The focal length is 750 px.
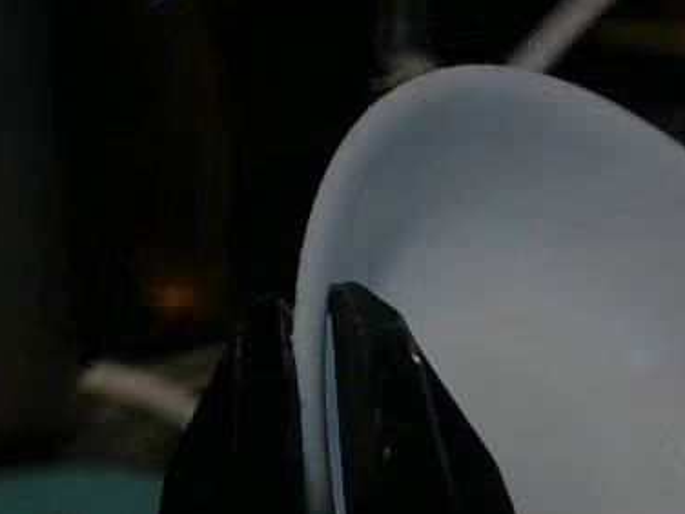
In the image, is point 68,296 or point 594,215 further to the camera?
point 68,296

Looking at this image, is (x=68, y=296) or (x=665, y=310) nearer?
(x=665, y=310)

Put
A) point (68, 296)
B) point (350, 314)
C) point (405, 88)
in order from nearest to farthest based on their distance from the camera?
point (350, 314) → point (405, 88) → point (68, 296)

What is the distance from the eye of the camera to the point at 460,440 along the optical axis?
78 millimetres

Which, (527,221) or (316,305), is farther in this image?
(527,221)

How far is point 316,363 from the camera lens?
0.09m

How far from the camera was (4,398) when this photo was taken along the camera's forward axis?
0.30 metres

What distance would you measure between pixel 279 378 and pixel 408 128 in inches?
2.48

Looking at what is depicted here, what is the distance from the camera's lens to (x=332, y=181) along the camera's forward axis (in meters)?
0.11

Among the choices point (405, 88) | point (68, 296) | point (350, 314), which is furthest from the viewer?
point (68, 296)

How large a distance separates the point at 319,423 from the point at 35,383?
0.838 feet

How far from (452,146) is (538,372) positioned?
54 millimetres

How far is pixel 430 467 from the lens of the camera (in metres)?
0.07

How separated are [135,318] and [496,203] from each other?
0.25 m

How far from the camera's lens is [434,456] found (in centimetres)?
7.6

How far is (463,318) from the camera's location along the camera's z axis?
6.20 inches

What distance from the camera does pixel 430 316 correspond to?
0.15m

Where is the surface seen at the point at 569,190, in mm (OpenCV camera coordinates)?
(49, -15, 166)

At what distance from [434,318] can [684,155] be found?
0.07m

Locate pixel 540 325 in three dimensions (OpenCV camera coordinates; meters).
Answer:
(0.043, 0.015, 0.168)

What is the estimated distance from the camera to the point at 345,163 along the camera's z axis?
4.38 inches

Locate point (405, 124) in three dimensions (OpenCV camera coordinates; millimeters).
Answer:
(11, -23, 130)
